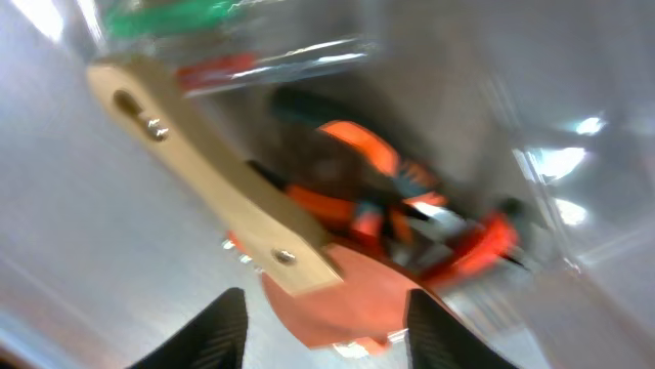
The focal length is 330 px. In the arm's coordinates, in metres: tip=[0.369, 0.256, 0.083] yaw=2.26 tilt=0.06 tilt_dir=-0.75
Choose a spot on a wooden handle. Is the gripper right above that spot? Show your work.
Wooden handle: at (282, 237)
Going straight down, the gripper lands at: (335, 179)
Error right in the picture: about -0.019 m
Error up in the picture: about -0.006 m
Picture right, in the arm's axes = (cos(yaw), sin(yaw)) = (cos(2.26), sin(2.26)) = (-0.636, 0.772)
Picture up, in the arm's axes = (-sin(yaw), cos(yaw)) = (-0.772, -0.636)
Move = error right * picture right + error up * picture up = -0.019 * (-0.636, 0.772) + (-0.006) * (-0.772, -0.636) = (0.017, -0.011) m
Goal = tip + move = (0.369, 0.256) + (0.017, -0.011) = (0.386, 0.245) m
Length of the move = sqrt(0.017^2 + (-0.011)^2) = 0.02025 m
Lined up (within 0.02 m)? 0.02025 >= 0.02, so no
